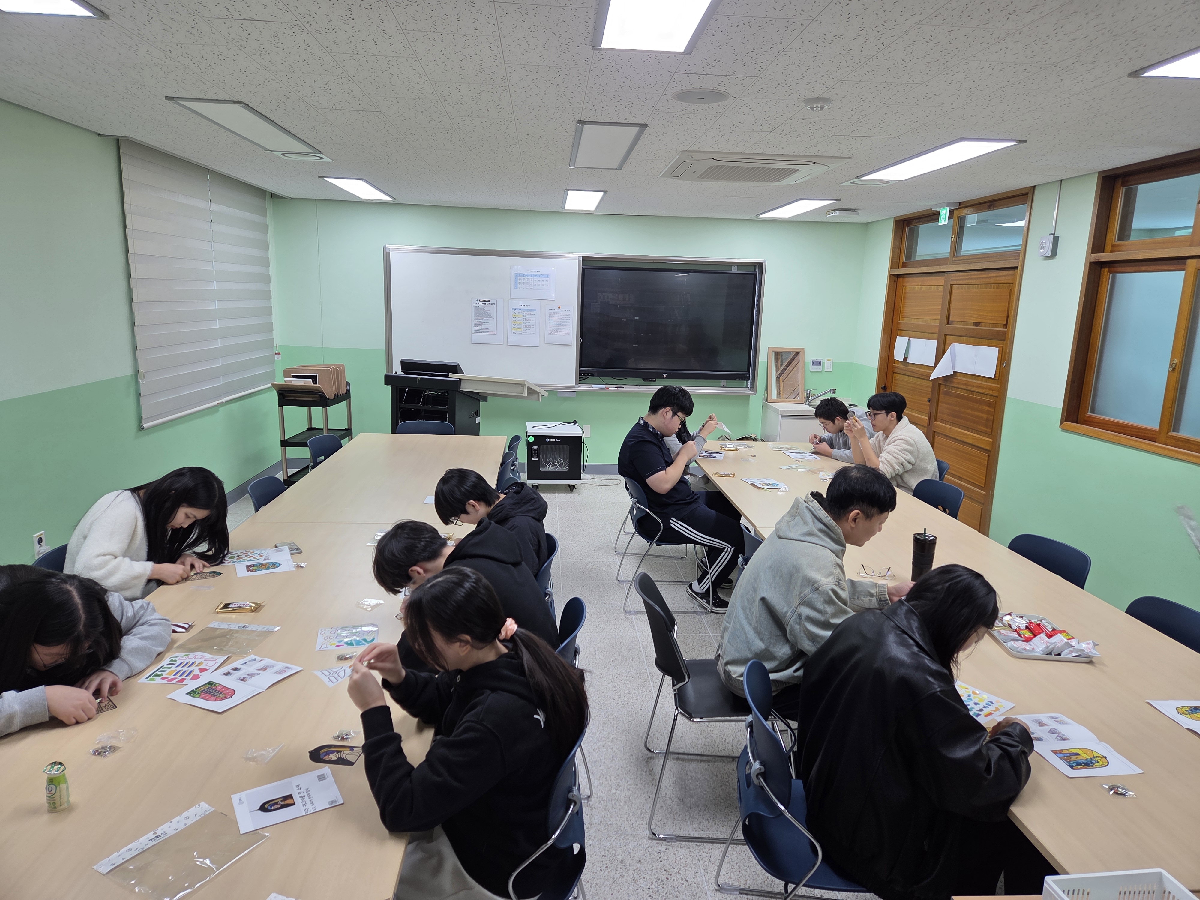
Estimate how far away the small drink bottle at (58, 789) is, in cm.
164.7
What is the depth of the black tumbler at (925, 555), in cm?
315.9
